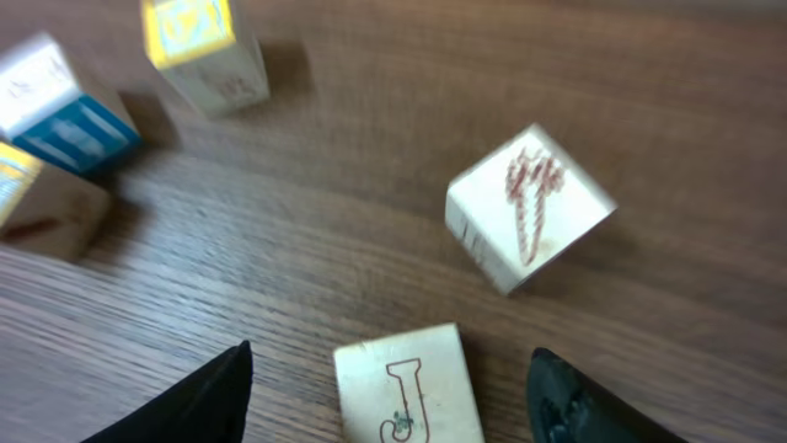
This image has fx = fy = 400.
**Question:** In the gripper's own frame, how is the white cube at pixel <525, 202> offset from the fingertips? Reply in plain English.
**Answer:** The fingertips will meet the white cube at pixel <525, 202> after a gripper-frame move of 35 mm to the right, 33 mm up and 22 mm forward.

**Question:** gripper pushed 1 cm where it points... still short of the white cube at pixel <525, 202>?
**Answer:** Yes

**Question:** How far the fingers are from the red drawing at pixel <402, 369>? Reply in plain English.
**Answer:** Right now, the red drawing at pixel <402, 369> is 5 mm from the gripper tips.

